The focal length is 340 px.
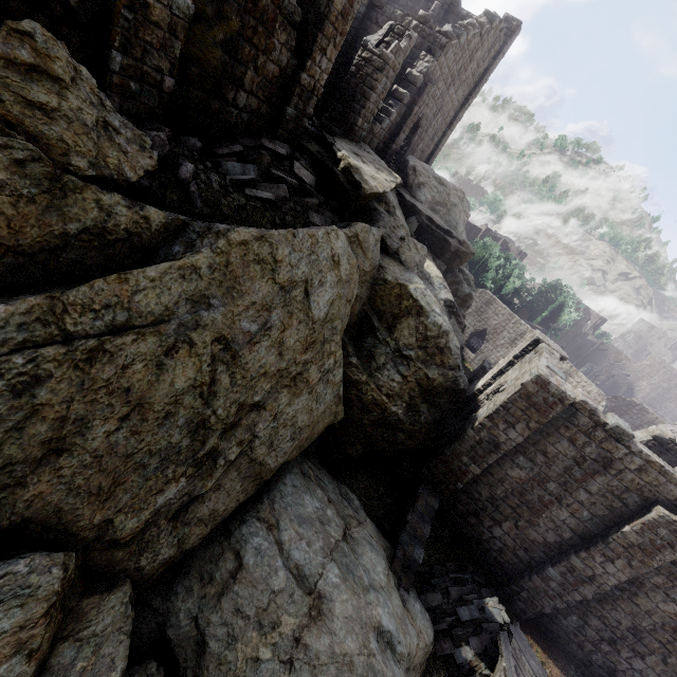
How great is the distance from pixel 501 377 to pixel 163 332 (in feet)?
47.5

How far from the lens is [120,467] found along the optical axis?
5320 millimetres

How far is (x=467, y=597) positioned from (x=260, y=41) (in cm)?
1725

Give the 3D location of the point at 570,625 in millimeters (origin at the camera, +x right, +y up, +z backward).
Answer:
(8371, -10354, -12203)

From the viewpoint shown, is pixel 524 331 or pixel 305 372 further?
pixel 524 331

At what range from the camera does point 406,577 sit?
9.53m

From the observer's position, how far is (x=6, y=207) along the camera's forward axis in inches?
162

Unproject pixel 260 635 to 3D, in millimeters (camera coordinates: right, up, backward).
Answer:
(-1538, -5869, -6695)

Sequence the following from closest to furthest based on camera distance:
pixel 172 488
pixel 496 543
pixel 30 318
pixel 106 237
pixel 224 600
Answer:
pixel 30 318
pixel 106 237
pixel 172 488
pixel 224 600
pixel 496 543

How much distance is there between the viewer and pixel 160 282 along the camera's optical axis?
5.20 m

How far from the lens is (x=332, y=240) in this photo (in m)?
8.13

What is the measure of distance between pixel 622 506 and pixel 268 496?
35.8 ft

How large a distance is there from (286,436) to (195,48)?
8.97m

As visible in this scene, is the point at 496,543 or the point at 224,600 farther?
the point at 496,543

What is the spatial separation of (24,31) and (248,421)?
6579 millimetres

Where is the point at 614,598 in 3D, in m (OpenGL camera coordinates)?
(9.21, -8.68, -11.31)

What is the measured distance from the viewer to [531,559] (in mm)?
12328

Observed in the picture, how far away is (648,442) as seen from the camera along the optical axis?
57.8ft

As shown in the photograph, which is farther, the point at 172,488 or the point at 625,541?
the point at 625,541

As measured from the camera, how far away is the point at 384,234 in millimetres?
13023

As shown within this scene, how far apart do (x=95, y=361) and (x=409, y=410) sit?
33.2 ft

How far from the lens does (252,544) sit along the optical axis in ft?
25.4

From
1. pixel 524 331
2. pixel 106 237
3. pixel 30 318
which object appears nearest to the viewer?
pixel 30 318
